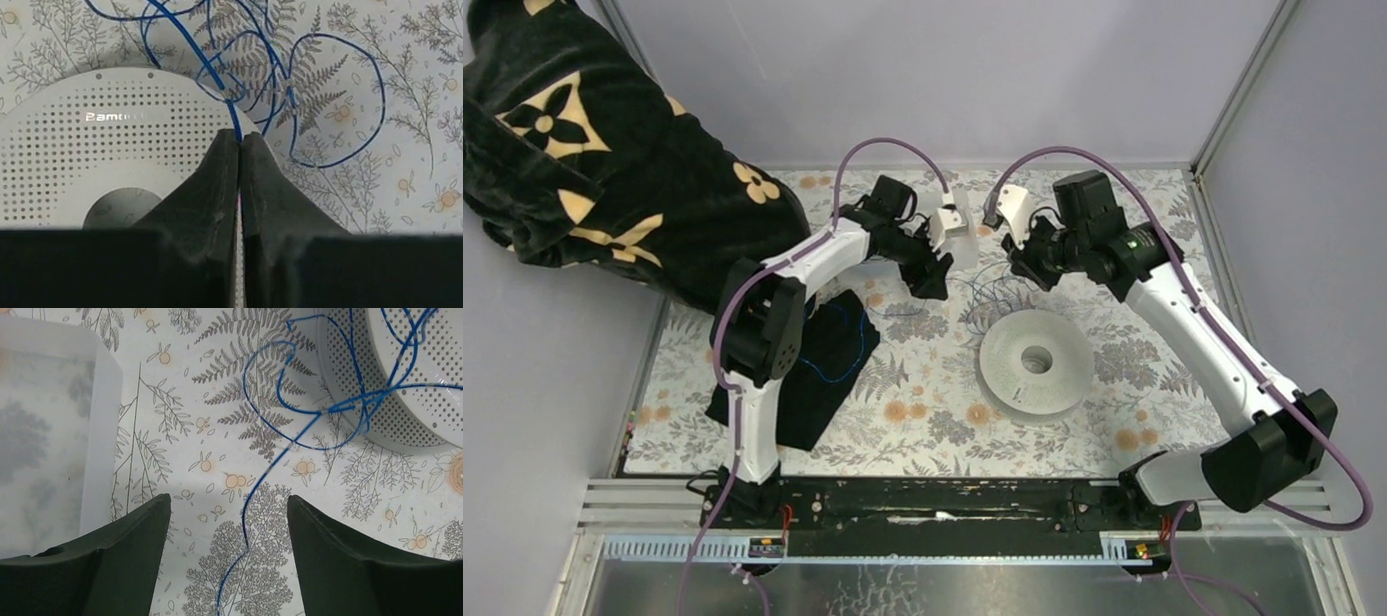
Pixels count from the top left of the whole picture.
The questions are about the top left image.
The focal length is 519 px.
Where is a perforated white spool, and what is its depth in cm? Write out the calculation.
Position in the image: (91, 143)
Edges: (54, 84), (93, 203)
Size in pixels = sqrt((93 - 54)^2 + (203 - 84)^2) = 125 px
Actual size ≈ 7.4 cm
Distance from the camera = focal length * actual size / size in pixels = 519 * 7.4 / 125 = 30.7 cm
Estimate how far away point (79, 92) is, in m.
0.302
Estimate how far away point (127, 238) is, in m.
0.034
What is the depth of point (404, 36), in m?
0.409
